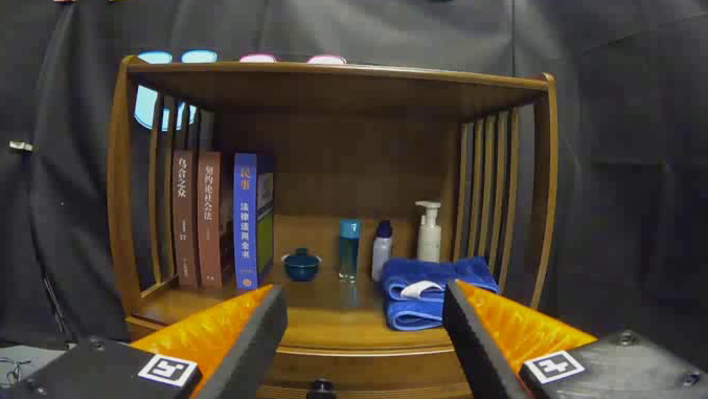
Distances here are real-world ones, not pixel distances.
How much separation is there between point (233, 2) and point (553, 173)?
1.111 metres

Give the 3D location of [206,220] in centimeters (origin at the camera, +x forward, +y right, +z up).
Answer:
(52.4, -23.9, -4.6)

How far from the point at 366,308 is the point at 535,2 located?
4.045ft

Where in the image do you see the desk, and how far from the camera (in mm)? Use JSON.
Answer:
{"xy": [325, 325], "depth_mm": 454}

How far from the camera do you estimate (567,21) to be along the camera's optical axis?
0.793 meters

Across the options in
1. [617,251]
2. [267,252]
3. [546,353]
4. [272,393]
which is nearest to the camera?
[546,353]

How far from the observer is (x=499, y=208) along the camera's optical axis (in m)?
0.502

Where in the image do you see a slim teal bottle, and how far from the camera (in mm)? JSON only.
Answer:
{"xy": [348, 248], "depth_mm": 620}

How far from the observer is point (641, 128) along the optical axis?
0.611 m

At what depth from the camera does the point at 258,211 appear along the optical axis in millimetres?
563

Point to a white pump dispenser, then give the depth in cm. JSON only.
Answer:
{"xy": [429, 233], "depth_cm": 62.4}

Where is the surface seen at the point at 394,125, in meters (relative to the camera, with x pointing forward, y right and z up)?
(0.685, 0.084, 0.174)

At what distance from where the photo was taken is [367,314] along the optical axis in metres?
0.494

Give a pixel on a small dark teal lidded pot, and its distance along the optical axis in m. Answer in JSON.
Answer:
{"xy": [301, 265], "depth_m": 0.603}

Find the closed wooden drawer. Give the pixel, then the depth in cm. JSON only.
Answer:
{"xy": [367, 374], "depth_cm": 37.7}

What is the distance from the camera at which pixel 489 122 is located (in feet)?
1.776

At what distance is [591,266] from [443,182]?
564 millimetres

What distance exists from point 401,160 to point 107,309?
133.5 centimetres

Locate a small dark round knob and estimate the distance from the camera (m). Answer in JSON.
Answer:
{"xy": [320, 391], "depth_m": 0.369}

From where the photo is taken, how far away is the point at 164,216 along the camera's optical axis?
496 mm

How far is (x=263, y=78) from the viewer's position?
36.8 cm

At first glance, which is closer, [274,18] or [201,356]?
[201,356]

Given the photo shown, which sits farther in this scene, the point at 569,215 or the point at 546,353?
the point at 569,215
